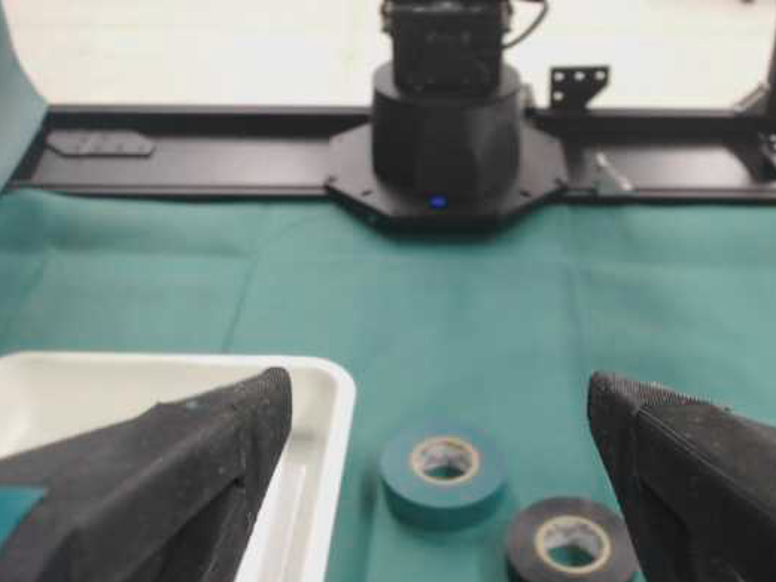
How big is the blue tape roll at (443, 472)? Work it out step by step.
True span ≈ 6.5 cm
Edges: (383, 476), (504, 476)
Span in pixels = 504 - 383 = 121 px
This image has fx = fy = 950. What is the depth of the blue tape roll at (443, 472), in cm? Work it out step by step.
Depth = focal length × true span / span in pixels = 950 × 6.5 / 121 = 51.0 cm
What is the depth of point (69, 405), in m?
0.566
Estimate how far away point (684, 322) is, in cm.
66.2
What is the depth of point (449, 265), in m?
0.718
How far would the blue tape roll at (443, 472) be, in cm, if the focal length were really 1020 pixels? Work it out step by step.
Depth = focal length × true span / span in pixels = 1020 × 6.5 / 121 = 54.8 cm
